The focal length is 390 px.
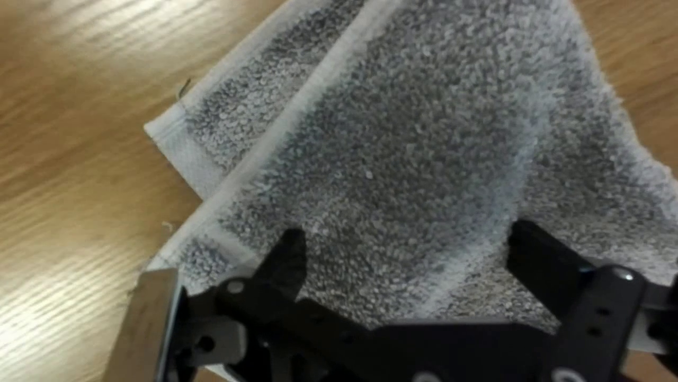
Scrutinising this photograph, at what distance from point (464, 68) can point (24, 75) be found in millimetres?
156

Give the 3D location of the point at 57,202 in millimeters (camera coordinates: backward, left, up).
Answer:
(-152, 111, -4)

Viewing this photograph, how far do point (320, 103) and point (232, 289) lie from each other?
7.2cm

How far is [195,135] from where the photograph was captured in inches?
5.81

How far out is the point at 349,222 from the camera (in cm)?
15.8

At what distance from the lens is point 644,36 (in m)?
0.147

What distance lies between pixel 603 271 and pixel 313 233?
0.098 m

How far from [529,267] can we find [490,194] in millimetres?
32

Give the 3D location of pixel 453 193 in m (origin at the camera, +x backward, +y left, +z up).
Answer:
(-0.155, -0.045, 0.000)

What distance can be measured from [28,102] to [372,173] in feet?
0.419

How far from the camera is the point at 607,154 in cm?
15.5

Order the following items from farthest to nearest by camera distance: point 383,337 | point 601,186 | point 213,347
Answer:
point 601,186
point 213,347
point 383,337

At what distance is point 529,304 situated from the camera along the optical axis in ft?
0.576

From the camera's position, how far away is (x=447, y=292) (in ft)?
0.562

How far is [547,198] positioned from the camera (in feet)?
0.537

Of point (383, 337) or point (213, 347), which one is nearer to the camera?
point (383, 337)

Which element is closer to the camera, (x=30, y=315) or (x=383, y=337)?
(x=383, y=337)

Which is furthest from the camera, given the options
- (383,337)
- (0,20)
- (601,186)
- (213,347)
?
(601,186)

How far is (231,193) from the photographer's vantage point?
0.149 m

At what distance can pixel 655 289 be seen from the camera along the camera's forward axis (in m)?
0.114

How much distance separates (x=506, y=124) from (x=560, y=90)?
0.080 feet

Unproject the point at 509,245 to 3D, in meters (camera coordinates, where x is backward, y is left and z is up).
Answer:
(-0.163, -0.070, -0.022)

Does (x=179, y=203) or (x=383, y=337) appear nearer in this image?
(x=383, y=337)
